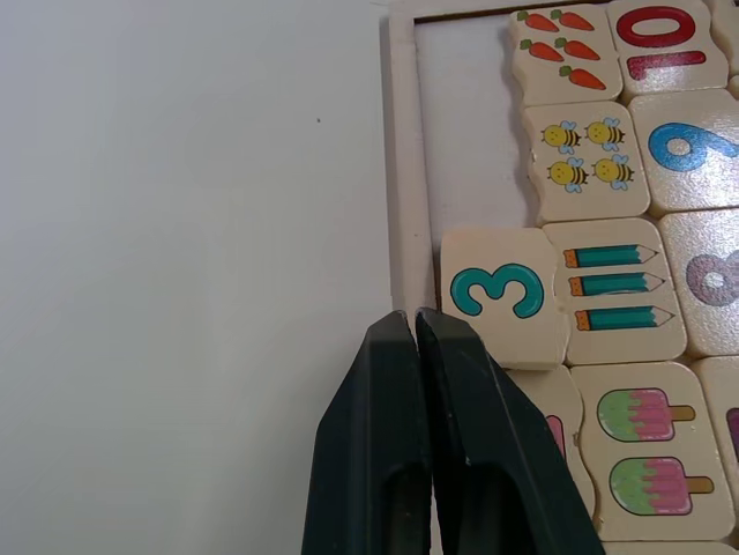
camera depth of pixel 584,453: 9.6cm
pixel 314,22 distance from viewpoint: 15.3cm
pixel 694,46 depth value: 12.8cm
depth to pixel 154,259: 12.9cm
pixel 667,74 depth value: 12.6cm
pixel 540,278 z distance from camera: 10.8cm
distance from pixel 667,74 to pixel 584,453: 10.6cm
